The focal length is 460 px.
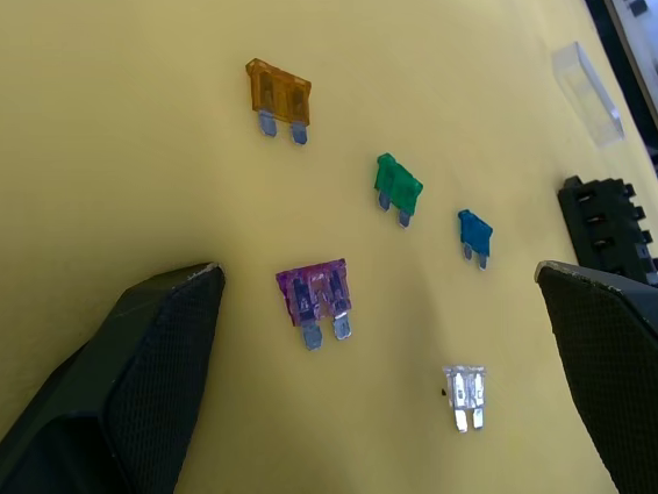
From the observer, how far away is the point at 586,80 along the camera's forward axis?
0.367 metres

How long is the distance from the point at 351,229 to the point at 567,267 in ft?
0.181

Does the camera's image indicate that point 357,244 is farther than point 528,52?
No

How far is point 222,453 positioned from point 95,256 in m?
0.043

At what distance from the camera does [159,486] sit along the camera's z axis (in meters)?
0.067

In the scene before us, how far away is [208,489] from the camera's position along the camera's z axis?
8.1 centimetres

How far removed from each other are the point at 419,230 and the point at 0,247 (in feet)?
0.361

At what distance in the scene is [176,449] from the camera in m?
0.072

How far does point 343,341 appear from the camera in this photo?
110 millimetres

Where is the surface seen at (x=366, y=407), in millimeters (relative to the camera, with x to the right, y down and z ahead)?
(8, 37, 107)

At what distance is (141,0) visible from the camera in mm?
103

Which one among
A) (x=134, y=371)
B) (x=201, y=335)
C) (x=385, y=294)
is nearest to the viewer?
(x=134, y=371)

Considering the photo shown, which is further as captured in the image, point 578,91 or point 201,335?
point 578,91

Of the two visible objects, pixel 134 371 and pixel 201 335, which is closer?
pixel 134 371

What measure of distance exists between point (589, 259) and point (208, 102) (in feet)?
0.751

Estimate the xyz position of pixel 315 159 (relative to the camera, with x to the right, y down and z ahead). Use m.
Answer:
(-0.004, -0.024, 0.126)

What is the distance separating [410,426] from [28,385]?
83 millimetres

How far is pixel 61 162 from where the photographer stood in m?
0.083

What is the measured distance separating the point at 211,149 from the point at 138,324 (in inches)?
1.99

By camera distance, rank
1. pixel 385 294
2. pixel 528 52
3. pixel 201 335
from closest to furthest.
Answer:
pixel 201 335, pixel 385 294, pixel 528 52

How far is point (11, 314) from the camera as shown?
0.072m

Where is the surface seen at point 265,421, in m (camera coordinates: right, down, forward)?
(-0.013, 0.034, 0.092)

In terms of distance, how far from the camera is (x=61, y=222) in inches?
3.16
